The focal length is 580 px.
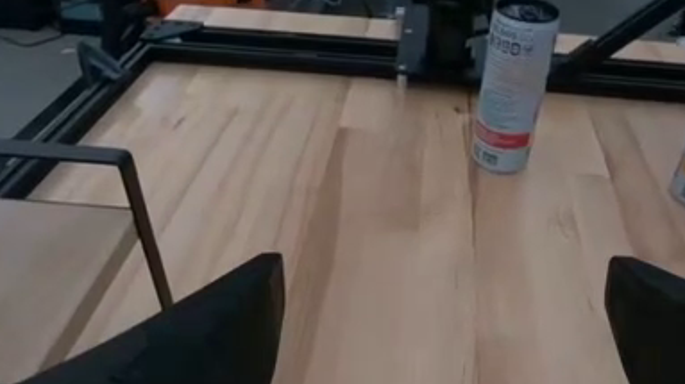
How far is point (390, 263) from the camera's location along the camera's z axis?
1.509 ft

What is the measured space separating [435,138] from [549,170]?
12.2cm

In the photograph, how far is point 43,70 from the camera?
2.65 metres

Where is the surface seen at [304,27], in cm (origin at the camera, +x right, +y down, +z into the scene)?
(-5.1, -23.2, 82.5)

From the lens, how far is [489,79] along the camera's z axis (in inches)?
20.00

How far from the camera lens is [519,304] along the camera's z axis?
16.65 inches

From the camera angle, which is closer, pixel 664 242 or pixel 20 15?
pixel 664 242

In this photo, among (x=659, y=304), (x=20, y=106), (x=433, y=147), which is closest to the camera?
(x=659, y=304)

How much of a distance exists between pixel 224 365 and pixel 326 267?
38.3 cm

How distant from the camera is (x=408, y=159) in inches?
22.51

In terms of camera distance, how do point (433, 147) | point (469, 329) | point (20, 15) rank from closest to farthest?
point (469, 329)
point (433, 147)
point (20, 15)

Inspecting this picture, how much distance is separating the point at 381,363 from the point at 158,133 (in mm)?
357

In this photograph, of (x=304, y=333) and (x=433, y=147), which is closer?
(x=304, y=333)

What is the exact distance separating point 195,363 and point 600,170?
0.56 m

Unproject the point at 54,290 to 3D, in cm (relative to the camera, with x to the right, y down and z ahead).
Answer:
(-11.6, 4.0, 24.8)

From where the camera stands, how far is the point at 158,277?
1.036 ft

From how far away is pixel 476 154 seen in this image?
0.56 metres

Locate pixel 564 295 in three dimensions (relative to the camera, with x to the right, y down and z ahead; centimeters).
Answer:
(17.1, 8.0, 43.0)

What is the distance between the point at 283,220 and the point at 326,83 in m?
0.25

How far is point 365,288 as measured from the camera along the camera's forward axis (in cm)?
44.0

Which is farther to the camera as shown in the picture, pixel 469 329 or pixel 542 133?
pixel 542 133

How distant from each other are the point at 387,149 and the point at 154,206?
0.734 ft

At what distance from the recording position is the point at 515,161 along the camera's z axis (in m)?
0.54
